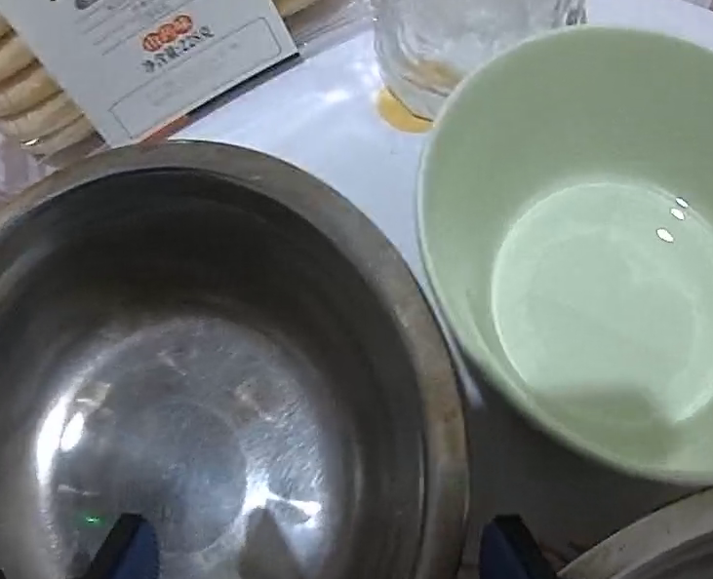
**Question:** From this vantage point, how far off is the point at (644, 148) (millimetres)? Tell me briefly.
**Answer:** The point at (644, 148) is at a depth of 165 mm.

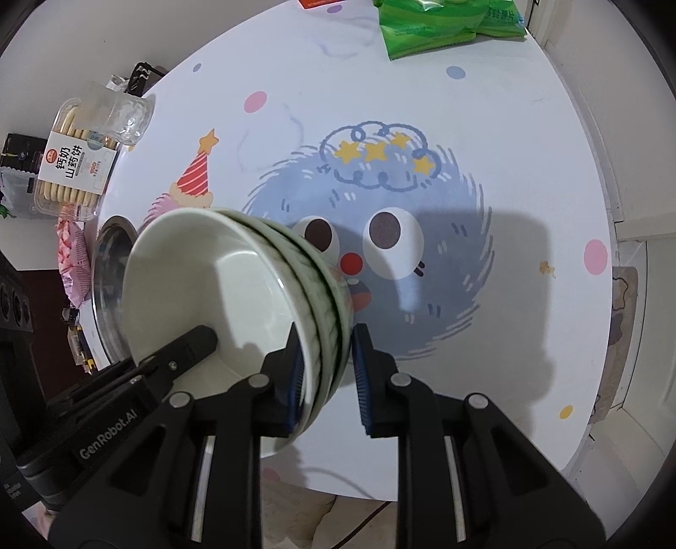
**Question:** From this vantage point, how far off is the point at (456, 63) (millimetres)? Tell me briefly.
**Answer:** The point at (456, 63) is at a depth of 131 mm.

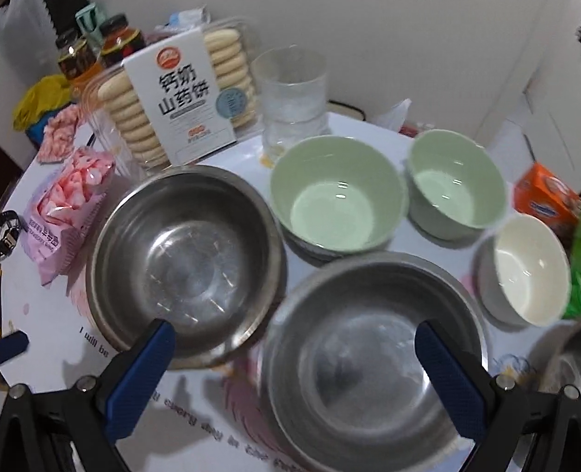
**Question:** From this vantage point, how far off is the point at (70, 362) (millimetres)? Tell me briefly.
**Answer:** The point at (70, 362) is at a depth of 220 mm.

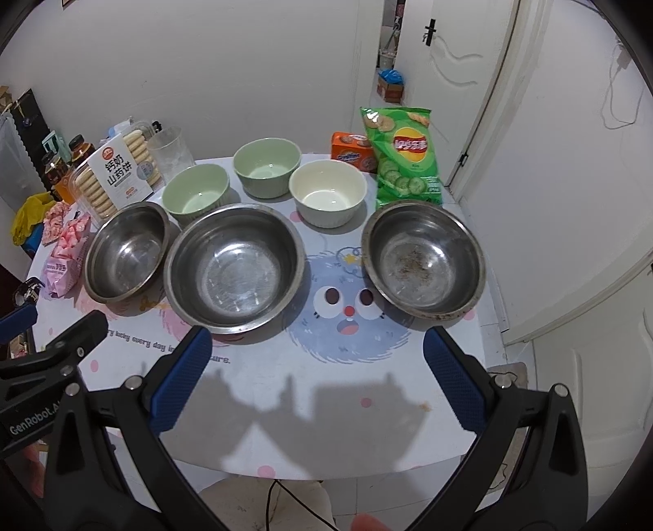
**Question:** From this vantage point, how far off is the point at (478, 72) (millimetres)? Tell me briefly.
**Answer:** The point at (478, 72) is at a depth of 804 mm.

